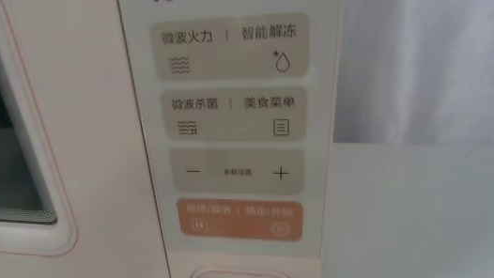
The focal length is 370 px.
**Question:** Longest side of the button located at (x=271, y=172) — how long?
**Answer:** 5.7cm

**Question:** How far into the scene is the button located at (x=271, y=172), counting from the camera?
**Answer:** 15.9cm

